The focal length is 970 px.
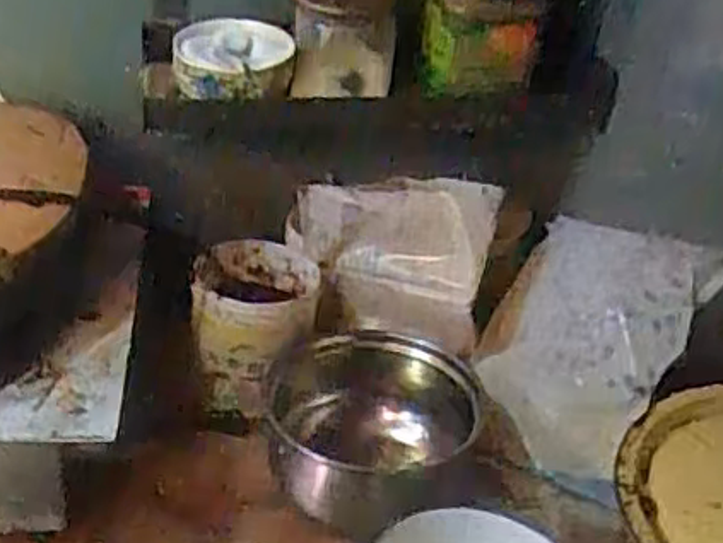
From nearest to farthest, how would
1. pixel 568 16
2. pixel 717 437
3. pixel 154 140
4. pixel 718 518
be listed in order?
1. pixel 718 518
2. pixel 717 437
3. pixel 568 16
4. pixel 154 140

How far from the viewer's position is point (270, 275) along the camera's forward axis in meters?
0.912

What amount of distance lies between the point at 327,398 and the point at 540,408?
179 millimetres

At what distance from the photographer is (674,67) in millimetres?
850

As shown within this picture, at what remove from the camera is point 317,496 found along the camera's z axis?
2.449 ft

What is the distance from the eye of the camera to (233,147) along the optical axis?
896 mm

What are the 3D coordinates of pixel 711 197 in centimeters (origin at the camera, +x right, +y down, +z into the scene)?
(29.3, -6.0, 89.4)

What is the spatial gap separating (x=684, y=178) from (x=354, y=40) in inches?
12.13

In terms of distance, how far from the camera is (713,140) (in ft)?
2.834

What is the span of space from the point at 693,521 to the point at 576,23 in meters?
0.406

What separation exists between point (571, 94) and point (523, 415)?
0.911ft

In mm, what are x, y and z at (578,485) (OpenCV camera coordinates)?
(170, 173, 799)

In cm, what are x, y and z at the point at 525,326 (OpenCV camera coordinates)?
(14.7, 5.4, 92.9)

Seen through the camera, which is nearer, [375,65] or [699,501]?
[699,501]

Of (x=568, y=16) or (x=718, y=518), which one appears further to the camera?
(x=568, y=16)

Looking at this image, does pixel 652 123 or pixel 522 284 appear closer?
pixel 652 123

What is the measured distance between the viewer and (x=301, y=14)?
0.840 meters

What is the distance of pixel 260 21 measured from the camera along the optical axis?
0.875 m

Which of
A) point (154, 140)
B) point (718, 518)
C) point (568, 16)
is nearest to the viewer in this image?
point (718, 518)

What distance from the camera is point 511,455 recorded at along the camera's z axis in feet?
2.679

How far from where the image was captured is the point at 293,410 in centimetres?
84.0

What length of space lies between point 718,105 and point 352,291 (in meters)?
0.327

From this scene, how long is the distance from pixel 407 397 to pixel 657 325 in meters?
0.212
